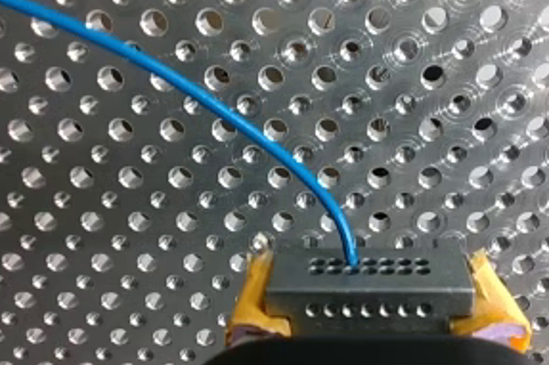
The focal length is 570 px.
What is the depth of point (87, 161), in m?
0.23
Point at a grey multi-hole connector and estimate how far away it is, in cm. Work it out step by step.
Location: (398, 295)
Endpoints: (266, 290), (473, 292)
Apparent size = √((473 − 266)² + (292 − 290)²) = 207 px
True size ≈ 4.1 cm
Distance from the camera = focal length × true size ÷ apparent size = 570 × 4.1 ÷ 207 = 11.3 cm
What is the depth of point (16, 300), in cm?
26.2
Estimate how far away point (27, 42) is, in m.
0.21
